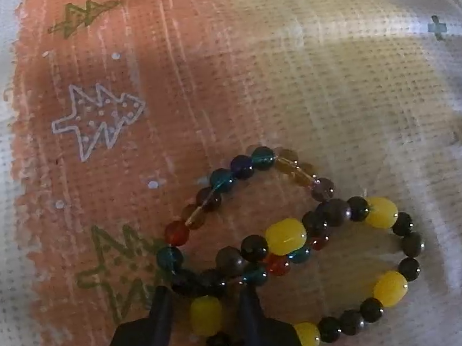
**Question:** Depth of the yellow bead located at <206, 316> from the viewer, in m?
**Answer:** Close to 0.11 m.

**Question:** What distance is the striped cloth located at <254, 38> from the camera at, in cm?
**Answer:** Approximately 14 cm.

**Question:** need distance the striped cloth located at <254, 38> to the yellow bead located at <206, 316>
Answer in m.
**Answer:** Straight line: 0.12 m.

